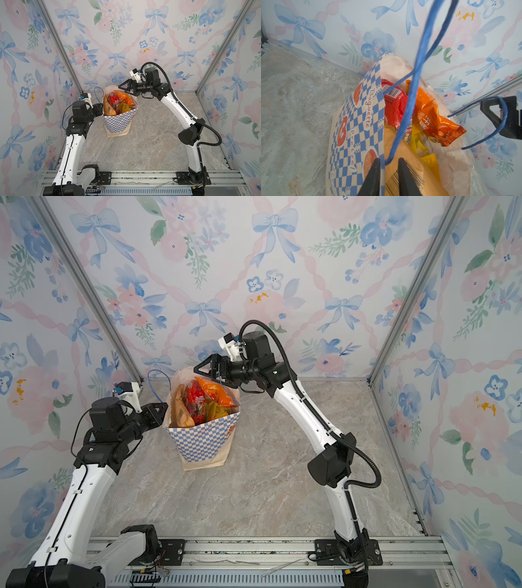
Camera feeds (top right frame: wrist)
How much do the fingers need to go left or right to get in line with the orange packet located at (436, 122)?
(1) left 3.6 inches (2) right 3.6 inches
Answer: 2
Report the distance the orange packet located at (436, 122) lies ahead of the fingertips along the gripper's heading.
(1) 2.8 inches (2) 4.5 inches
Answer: 2
